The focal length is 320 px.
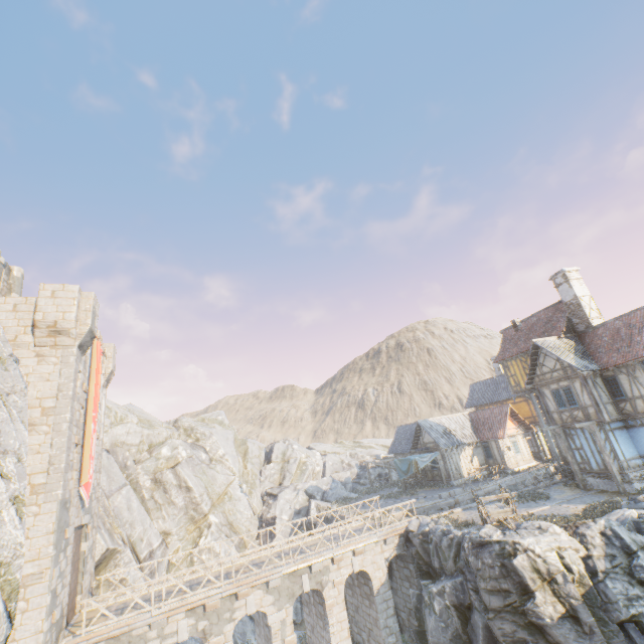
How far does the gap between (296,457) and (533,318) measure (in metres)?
30.4

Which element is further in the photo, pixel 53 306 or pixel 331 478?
pixel 331 478

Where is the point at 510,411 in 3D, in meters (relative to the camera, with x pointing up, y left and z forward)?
(-9.35, -19.81, 33.81)

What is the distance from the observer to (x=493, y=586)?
14.4 m

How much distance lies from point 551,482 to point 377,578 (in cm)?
1521

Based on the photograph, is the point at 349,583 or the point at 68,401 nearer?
the point at 68,401

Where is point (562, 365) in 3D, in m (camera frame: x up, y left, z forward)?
(-2.98, -16.40, 21.91)

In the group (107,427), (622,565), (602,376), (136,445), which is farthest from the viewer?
(136,445)

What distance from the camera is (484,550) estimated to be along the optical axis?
15.1 meters

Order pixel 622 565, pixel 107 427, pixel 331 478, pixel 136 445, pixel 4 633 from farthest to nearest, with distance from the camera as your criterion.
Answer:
1. pixel 331 478
2. pixel 136 445
3. pixel 107 427
4. pixel 622 565
5. pixel 4 633

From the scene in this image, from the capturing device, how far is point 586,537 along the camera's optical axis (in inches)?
543

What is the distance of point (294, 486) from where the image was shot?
36.5 m

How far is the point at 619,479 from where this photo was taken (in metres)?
18.9

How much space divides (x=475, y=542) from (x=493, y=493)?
46.6ft

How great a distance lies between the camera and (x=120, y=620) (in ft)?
45.8

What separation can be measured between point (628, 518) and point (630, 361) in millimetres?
8804

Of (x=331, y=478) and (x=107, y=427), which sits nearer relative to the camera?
(x=107, y=427)

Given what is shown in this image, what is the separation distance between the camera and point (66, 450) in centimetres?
1357

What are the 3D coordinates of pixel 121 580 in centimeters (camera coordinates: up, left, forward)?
(-1692, 1316, 2111)

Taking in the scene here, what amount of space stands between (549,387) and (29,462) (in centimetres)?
2985

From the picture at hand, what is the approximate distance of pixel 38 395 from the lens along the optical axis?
13.9 metres

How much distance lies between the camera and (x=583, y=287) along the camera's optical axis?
79.2 feet

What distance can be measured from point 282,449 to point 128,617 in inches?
1129
